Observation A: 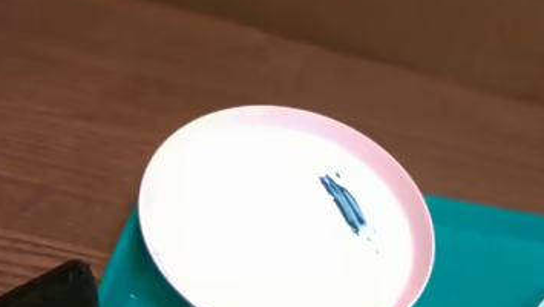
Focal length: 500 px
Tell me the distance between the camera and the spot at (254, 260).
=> around 11.9in
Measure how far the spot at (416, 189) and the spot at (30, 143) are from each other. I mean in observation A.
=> around 10.5in
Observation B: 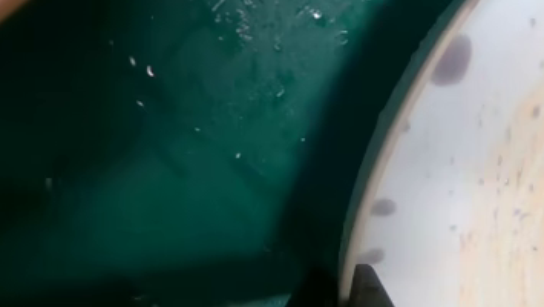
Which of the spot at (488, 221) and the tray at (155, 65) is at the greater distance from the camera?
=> the spot at (488, 221)
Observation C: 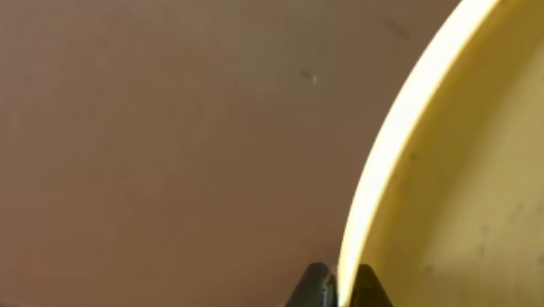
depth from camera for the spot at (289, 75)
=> around 21.0in
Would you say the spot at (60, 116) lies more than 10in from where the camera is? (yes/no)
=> yes
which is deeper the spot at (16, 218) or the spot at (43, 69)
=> the spot at (16, 218)
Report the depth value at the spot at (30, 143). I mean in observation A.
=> around 14.3in
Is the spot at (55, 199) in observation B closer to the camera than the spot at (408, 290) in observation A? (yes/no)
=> yes
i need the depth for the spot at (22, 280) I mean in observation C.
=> around 31.6in
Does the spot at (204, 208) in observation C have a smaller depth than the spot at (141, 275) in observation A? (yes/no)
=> no
